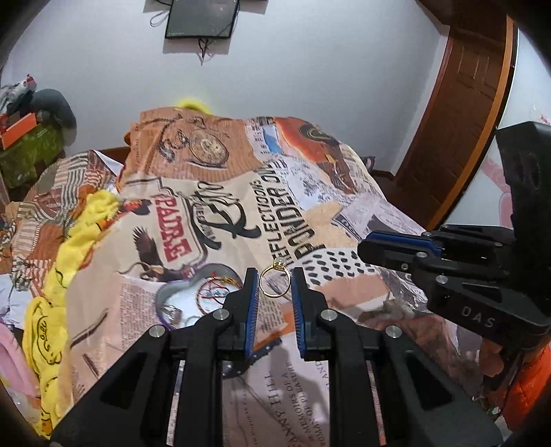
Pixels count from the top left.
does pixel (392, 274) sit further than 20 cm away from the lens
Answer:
yep
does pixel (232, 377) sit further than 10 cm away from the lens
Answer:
yep
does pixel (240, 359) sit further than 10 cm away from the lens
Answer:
nope
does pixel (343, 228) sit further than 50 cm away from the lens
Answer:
nope
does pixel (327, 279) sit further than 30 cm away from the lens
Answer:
nope
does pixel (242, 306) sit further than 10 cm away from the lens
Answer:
nope
